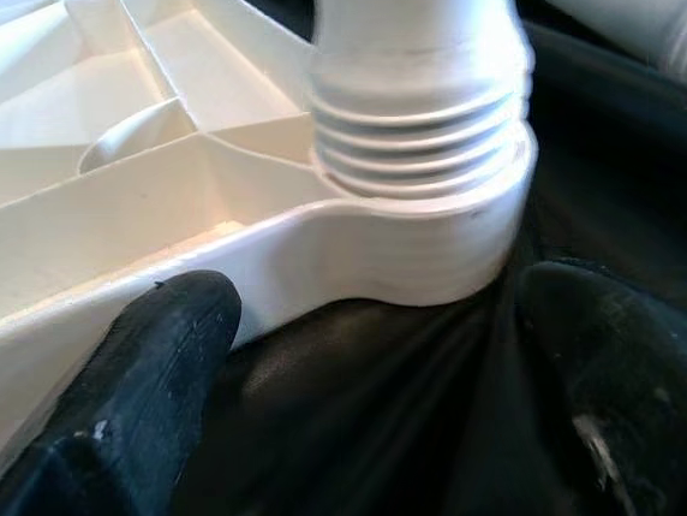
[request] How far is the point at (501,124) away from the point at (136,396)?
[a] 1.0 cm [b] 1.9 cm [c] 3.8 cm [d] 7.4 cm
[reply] d
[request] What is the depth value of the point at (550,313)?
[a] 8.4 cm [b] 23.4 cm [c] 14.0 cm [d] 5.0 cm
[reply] a
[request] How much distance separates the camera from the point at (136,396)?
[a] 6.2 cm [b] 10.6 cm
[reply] a
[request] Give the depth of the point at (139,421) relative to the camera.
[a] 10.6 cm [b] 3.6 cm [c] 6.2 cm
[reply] c
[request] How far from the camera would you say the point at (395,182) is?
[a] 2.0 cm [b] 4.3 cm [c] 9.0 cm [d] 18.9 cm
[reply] c
